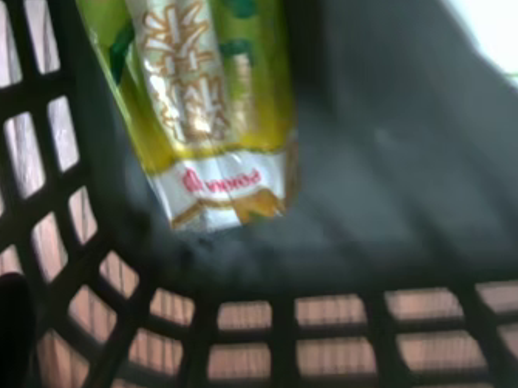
lateral delta fingertips to the grey slotted plastic basket located at <361, 300>
No need to be exact. Reply in plain English.
Answer:
Estimate: 3 centimeters right.
What is the distance between the camera and the grey slotted plastic basket located at <361, 300>? No need to be exact. Reply in plain English.
Answer:
Close to 20 centimeters.
